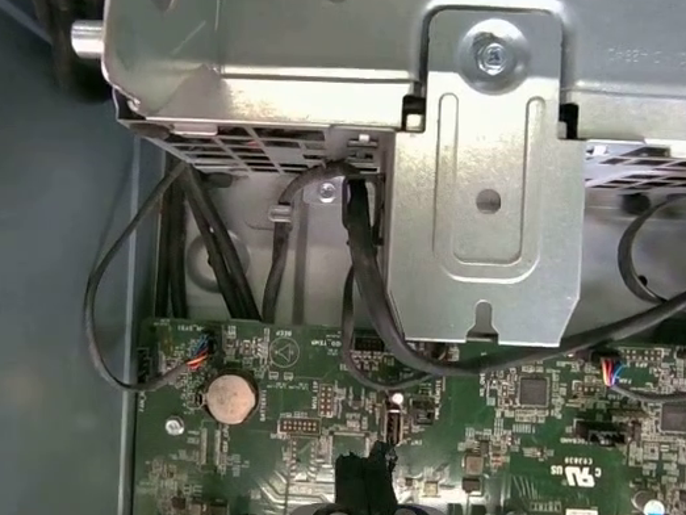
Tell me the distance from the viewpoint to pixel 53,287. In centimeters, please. 15.4
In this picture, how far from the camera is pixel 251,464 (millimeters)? 214
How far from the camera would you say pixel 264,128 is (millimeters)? 141
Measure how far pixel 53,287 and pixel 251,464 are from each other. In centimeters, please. 10.9
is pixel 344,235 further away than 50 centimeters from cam No.
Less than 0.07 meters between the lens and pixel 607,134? No.
